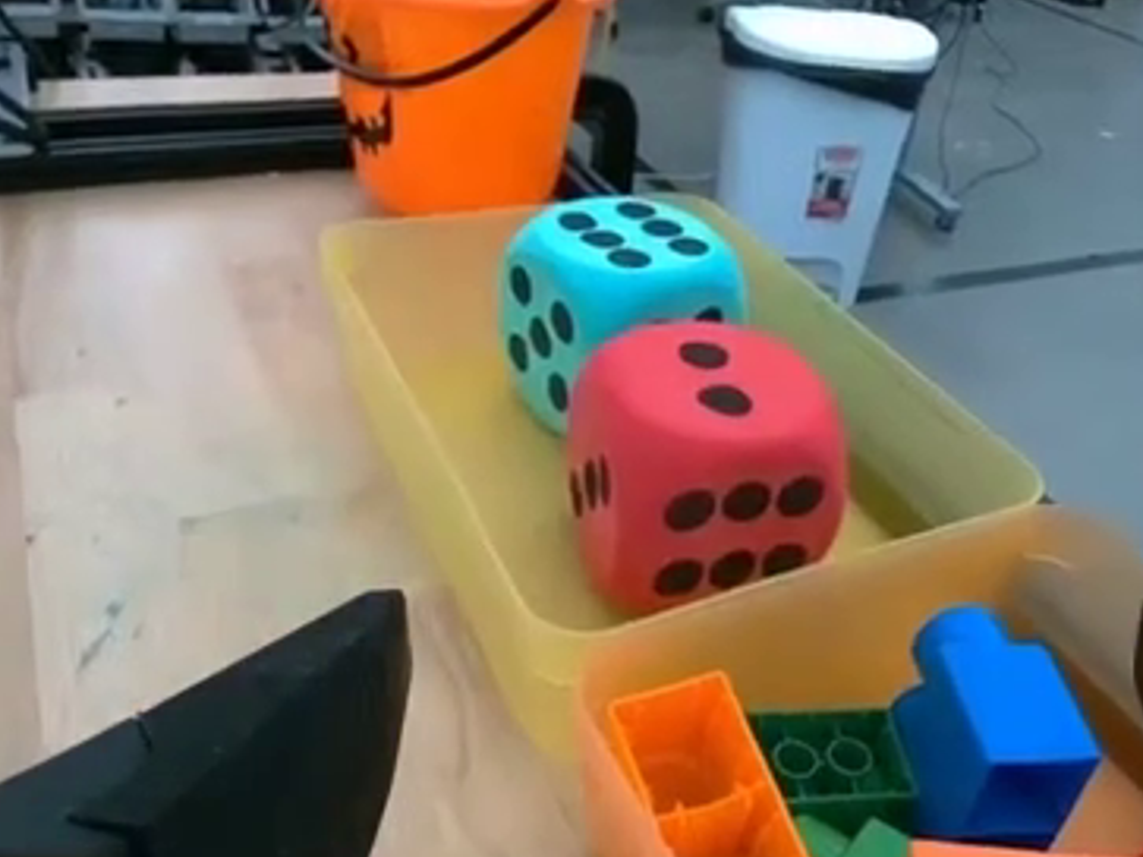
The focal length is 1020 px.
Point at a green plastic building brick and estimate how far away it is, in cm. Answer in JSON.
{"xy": [829, 751], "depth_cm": 29.4}
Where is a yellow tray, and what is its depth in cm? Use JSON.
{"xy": [410, 269], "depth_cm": 44.4}
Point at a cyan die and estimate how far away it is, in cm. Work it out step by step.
Position in the image: (621, 266)
Opposite edges: (504, 350), (706, 227)
Span in pixels = √((706 − 504)² + (350 − 227)²) = 237 px
Real span ≈ 10.0 cm
Distance = focal length × real span ÷ span in pixels = 1020 × 10.0 ÷ 237 = 43.0 cm
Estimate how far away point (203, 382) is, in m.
0.437
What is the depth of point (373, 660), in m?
0.093
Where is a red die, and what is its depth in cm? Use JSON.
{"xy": [703, 420], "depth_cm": 32.3}
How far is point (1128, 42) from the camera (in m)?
5.087
